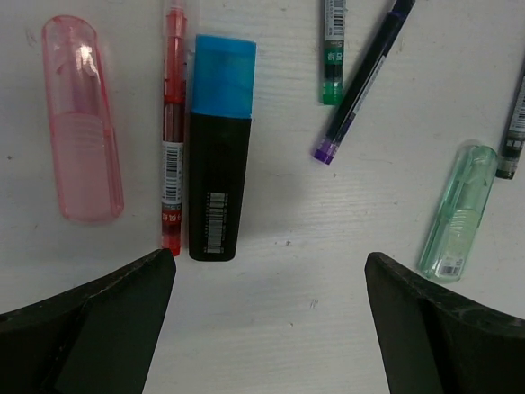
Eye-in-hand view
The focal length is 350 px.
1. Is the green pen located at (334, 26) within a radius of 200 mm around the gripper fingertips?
Yes
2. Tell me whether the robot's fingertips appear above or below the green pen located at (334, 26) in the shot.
Below
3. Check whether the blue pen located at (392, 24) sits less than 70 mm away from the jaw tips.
No
